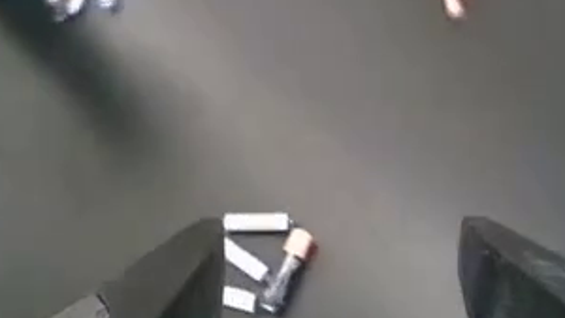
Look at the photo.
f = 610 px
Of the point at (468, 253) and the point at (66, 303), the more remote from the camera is the point at (66, 303).
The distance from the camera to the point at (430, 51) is 41.2 centimeters.
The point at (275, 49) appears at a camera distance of 45.5 centimeters.
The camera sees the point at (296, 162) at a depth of 39.7 centimeters.
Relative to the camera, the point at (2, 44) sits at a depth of 56.1 centimeters.
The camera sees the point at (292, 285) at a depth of 35.4 centimeters.
